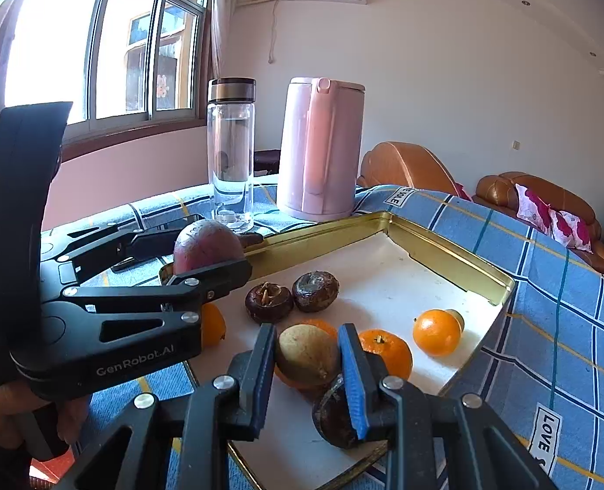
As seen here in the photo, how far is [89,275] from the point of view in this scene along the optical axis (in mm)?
128

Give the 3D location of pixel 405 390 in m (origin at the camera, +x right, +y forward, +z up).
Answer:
(0.031, 0.067, -0.043)

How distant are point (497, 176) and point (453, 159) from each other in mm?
518

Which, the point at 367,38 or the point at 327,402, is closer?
the point at 327,402

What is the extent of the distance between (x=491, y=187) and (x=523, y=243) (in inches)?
89.91

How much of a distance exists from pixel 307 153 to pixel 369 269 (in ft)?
0.55

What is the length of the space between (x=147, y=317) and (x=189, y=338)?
19 mm

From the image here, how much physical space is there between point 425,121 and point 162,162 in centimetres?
219.1

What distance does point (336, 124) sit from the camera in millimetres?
349

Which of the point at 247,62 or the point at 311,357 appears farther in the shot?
the point at 247,62

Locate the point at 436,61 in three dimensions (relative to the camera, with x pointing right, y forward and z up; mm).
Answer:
(1216, 1801, 1717)

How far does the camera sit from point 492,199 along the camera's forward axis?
1.97m

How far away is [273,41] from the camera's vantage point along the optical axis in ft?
6.30

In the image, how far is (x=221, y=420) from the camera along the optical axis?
5.9 cm

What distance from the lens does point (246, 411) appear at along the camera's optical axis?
6.4cm

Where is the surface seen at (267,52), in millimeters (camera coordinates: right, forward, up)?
(-319, 1984, 1778)

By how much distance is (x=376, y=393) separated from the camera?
0.224ft

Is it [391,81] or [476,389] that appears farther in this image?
[391,81]

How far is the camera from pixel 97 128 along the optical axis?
98.1cm

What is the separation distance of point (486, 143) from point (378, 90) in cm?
119.0

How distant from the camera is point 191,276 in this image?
0.13m

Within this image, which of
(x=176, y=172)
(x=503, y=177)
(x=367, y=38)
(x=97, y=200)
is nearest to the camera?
(x=97, y=200)

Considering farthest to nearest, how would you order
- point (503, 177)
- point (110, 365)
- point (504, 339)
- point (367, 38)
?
point (503, 177), point (367, 38), point (504, 339), point (110, 365)
